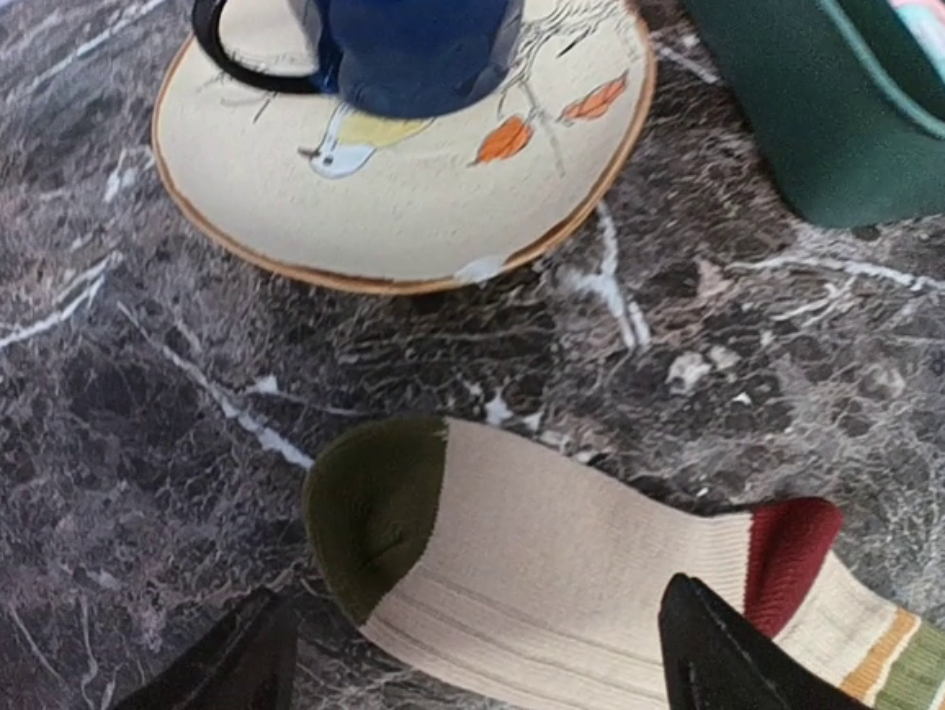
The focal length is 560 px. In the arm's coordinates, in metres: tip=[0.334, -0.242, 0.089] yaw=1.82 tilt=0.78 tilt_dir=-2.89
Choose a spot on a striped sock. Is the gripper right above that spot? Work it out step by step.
Striped sock: pixel (488, 558)
Spot straight below the gripper: (477, 575)
Gap right in the picture ≈ 0.002 m
Gap up in the picture ≈ 0.006 m
Picture right, in the arm's axes = (cos(yaw), sin(yaw)) = (cos(1.82), sin(1.82)) = (-0.247, 0.969)
Picture up, in the arm's axes = (-sin(yaw), cos(yaw)) = (-0.969, -0.247)
Move = gap right · picture right + gap up · picture up = 0.002 · (-0.247, 0.969) + 0.006 · (-0.969, -0.247) = (-0.006, 0.000) m
New position = tip + move = (0.334, -0.242) + (-0.006, 0.000) = (0.328, -0.242) m
Distance to move = √((-0.006)² + 0.000²) = 0.006 m
Lined up (within 0.02 m)? 0.006 < 0.02, so yes
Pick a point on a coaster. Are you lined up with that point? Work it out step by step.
Coaster: pixel (332, 195)
Spot straight below the gripper: (477, 575)
Gap right in the picture ≈ -0.050 m
Gap up in the picture ≈ 0.128 m
Picture right, in the arm's axes = (cos(yaw), sin(yaw)) = (cos(1.82), sin(1.82)) = (-0.247, 0.969)
Picture up, in the arm's axes = (-sin(yaw), cos(yaw)) = (-0.969, -0.247)
Move = gap right · picture right + gap up · picture up = -0.050 · (-0.247, 0.969) + 0.128 · (-0.969, -0.247) = (-0.112, -0.080) m
New position = tip + move = (0.334, -0.242) + (-0.112, -0.080) = (0.222, -0.322) m
Distance to move = √((-0.112)² + (-0.080)²) = 0.138 m
Lined up (within 0.02 m)? 0.138 ≥ 0.02, so no
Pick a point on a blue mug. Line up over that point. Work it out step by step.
Blue mug: pixel (419, 5)
Spot straight below the gripper: (477, 575)
Gap right in the picture ≈ -0.014 m
Gap up in the picture ≈ 0.151 m
Picture right, in the arm's axes = (cos(yaw), sin(yaw)) = (cos(1.82), sin(1.82)) = (-0.247, 0.969)
Picture up, in the arm's axes = (-sin(yaw), cos(yaw)) = (-0.969, -0.247)
Move = gap right · picture right + gap up · picture up = -0.014 · (-0.247, 0.969) + 0.151 · (-0.969, -0.247) = (-0.143, -0.051) m
New position = tip + move = (0.334, -0.242) + (-0.143, -0.051) = (0.191, -0.293) m
Distance to move = √((-0.143)² + (-0.051)²) = 0.152 m
Lined up already (within 0.02 m)? 0.152 ≥ 0.02, so no
